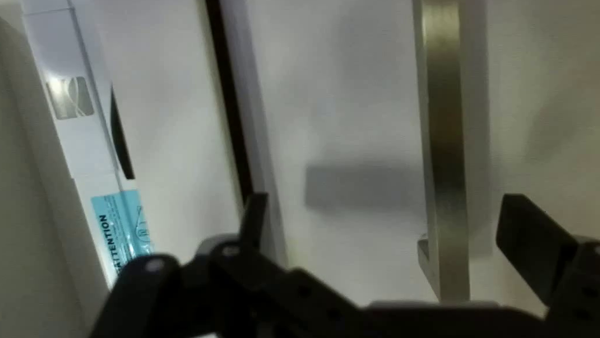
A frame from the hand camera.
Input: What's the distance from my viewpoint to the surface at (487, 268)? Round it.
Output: About 19 centimetres from the camera.
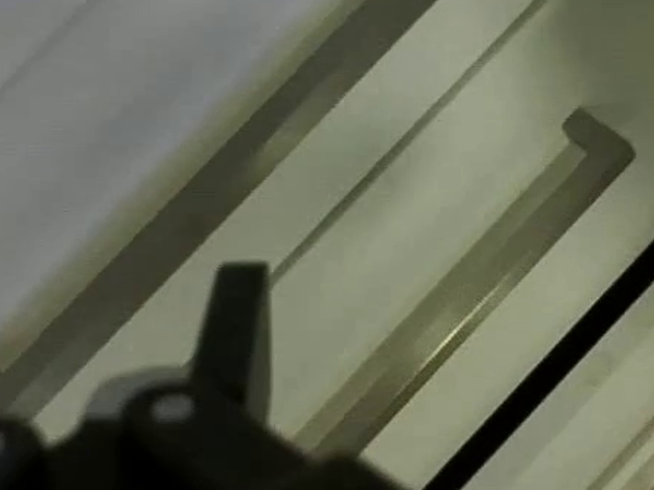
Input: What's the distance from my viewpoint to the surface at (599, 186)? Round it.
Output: About 47 centimetres from the camera.
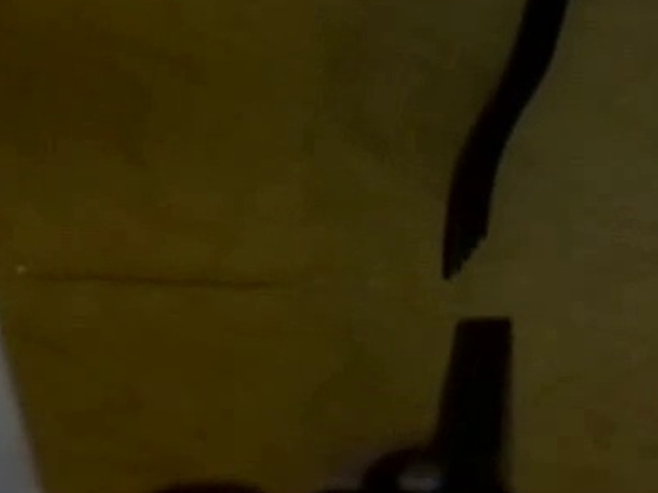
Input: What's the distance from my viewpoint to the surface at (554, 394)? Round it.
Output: About 30 centimetres from the camera.
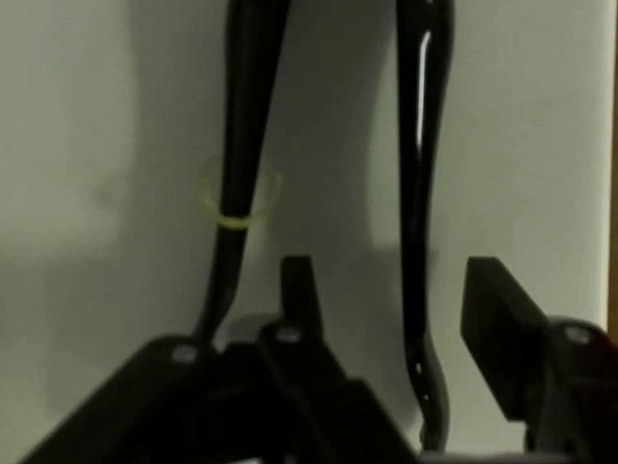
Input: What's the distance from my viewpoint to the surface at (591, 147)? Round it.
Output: About 17 centimetres from the camera.
